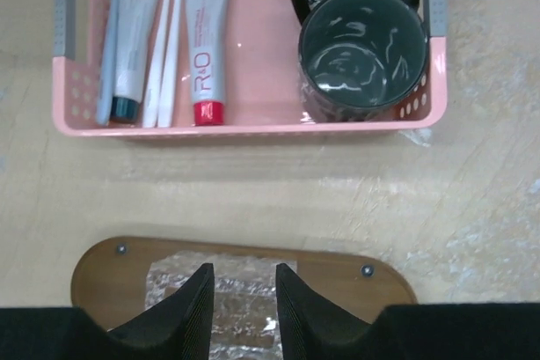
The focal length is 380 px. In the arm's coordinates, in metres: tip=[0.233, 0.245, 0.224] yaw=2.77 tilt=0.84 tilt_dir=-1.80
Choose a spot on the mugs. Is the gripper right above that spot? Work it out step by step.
Mugs: pixel (362, 51)
Where the gripper would land: (283, 235)
Error right in the picture ≈ 0.075 m
Error up in the picture ≈ 0.163 m
Picture right, in the arm's axes = (cos(yaw), sin(yaw)) = (cos(2.77), sin(2.77)) = (-0.932, 0.363)
Picture up, in the arm's axes = (-sin(yaw), cos(yaw)) = (-0.363, -0.932)
Move = error right × picture right + error up × picture up = 0.075 × (-0.932, 0.363) + 0.163 × (-0.363, -0.932) = (-0.129, -0.125) m
Target = tip + move = (0.233, 0.245) + (-0.129, -0.125) = (0.104, 0.120) m
Length of the move = √((-0.129)² + (-0.125)²) = 0.180 m
Lined up (within 0.02 m)? 0.180 ≥ 0.02, so no
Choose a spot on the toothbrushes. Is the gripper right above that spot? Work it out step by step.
Toothbrushes: pixel (163, 46)
Where the gripper would land: (283, 235)
Error right in the picture ≈ -0.112 m
Error up in the picture ≈ 0.182 m
Picture right, in the arm's axes = (cos(yaw), sin(yaw)) = (cos(2.77), sin(2.77)) = (-0.932, 0.363)
Picture up, in the arm's axes = (-sin(yaw), cos(yaw)) = (-0.363, -0.932)
Move = error right × picture right + error up × picture up = -0.112 × (-0.932, 0.363) + 0.182 × (-0.363, -0.932) = (0.038, -0.210) m
Target = tip + move = (0.233, 0.245) + (0.038, -0.210) = (0.271, 0.035) m
Length of the move = √(0.038² + (-0.210)²) = 0.213 m
Lined up (within 0.02 m)? 0.213 ≥ 0.02, so no
